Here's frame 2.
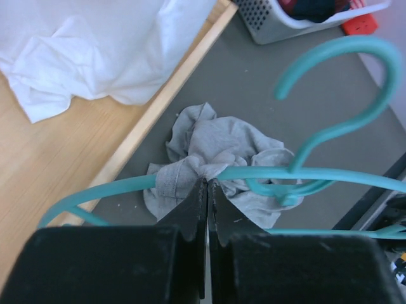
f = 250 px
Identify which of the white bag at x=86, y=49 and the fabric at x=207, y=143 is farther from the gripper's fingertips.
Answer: The white bag
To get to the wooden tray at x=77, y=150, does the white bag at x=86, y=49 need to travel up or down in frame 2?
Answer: Down
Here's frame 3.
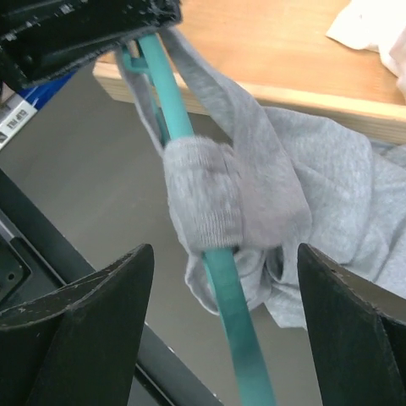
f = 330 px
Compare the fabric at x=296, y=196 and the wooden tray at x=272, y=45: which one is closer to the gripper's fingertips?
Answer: The fabric
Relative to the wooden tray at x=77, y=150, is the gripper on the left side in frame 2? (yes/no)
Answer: No
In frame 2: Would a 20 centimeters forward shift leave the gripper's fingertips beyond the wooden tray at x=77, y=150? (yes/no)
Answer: Yes
